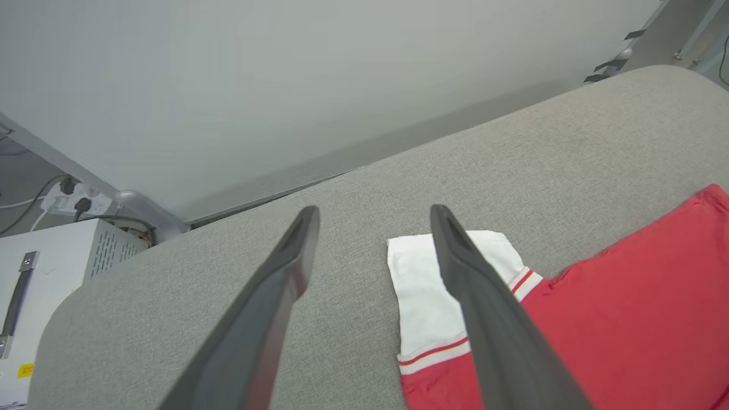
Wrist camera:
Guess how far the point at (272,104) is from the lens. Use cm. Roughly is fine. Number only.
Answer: 46
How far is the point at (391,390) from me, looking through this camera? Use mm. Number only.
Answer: 238
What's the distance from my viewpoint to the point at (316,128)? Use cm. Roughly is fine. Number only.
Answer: 54
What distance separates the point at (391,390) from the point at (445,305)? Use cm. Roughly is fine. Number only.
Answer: 9
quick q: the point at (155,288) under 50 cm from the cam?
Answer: yes
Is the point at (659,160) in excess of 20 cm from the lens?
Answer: yes
